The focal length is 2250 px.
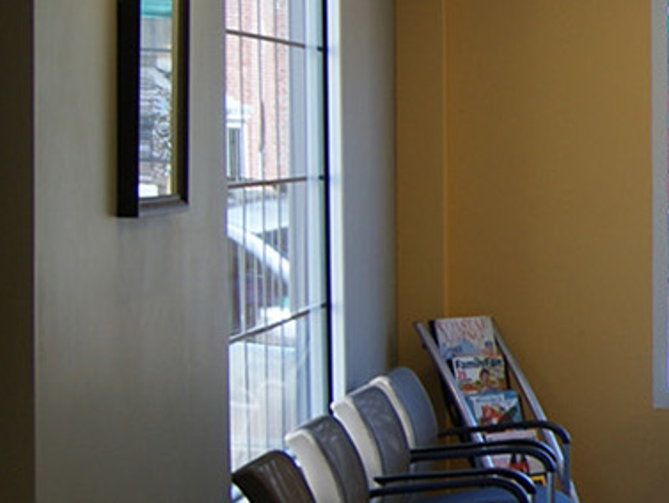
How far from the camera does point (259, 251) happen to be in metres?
5.81

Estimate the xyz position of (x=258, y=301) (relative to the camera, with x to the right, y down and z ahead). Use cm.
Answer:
(-19, 13, 579)

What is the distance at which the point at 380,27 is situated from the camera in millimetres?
7383

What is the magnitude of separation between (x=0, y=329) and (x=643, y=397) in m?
4.50

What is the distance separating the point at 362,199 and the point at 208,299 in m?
2.32

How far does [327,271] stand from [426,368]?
1203 millimetres

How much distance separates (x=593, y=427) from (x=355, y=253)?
1.44m

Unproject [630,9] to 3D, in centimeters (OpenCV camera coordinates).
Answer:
(103, -83, 774)

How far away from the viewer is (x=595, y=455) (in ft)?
25.8

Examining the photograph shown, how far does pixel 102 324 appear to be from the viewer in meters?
3.94

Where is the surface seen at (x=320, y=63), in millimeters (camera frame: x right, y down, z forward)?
(-34, -544, 6598)

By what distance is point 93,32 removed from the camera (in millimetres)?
3977

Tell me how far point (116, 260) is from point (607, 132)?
399cm

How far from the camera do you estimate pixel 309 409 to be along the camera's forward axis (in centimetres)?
650

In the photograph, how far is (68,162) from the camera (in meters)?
3.79

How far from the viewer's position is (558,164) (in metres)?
7.79

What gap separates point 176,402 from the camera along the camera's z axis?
4.45 meters
